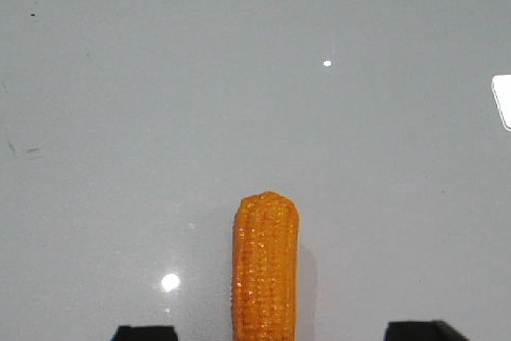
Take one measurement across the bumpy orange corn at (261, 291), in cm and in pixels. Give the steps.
Physical size ≈ 3.9 cm
Endpoints: (232, 291), (294, 292)
Apparent size = sqrt((294 - 232)^2 + (292 - 291)^2) = 62 px
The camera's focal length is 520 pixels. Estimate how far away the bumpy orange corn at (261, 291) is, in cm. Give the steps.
Depth = focal length * physical size / apparent size = 520 * 3.9 / 62 = 32.7 cm
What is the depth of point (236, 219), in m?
0.36
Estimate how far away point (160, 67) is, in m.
0.51
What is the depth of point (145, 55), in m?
0.52
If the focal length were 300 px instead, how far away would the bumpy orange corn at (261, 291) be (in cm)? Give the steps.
Depth = focal length * physical size / apparent size = 300 * 3.9 / 62 = 18.9 cm
